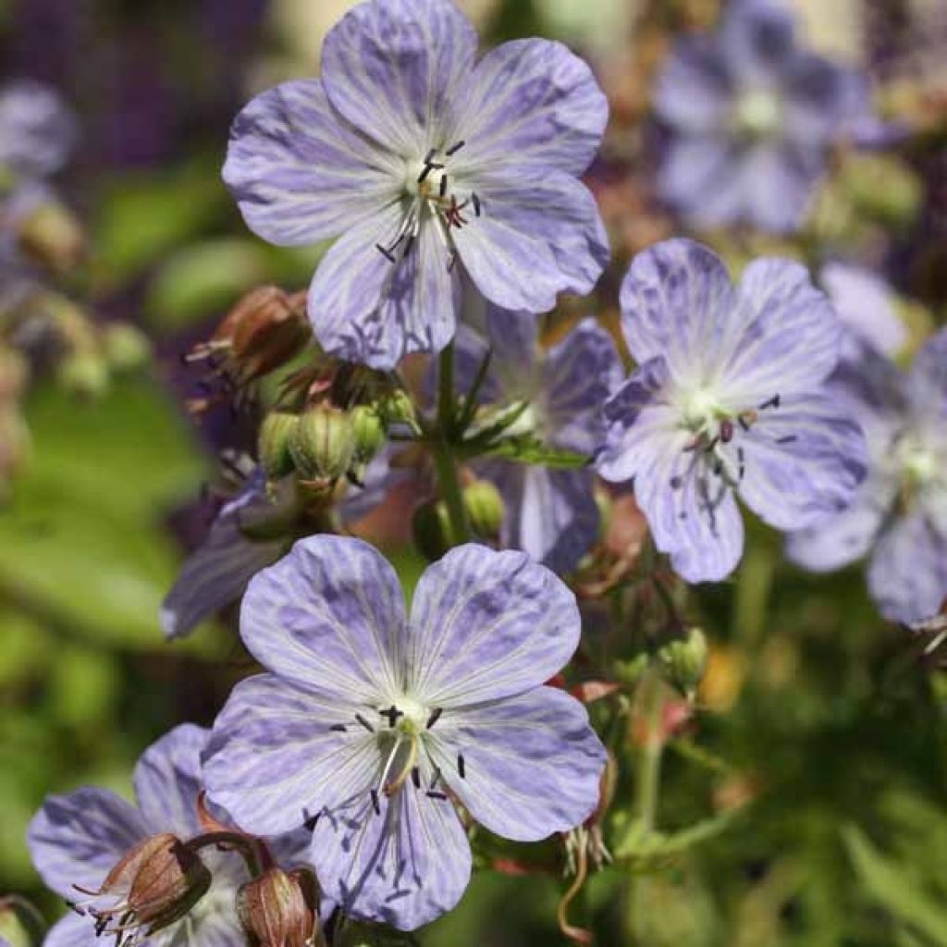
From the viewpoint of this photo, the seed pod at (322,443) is 27.9 cm away.
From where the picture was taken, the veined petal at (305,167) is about 28.7 cm away.
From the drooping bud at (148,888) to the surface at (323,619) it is 3.1 cm.
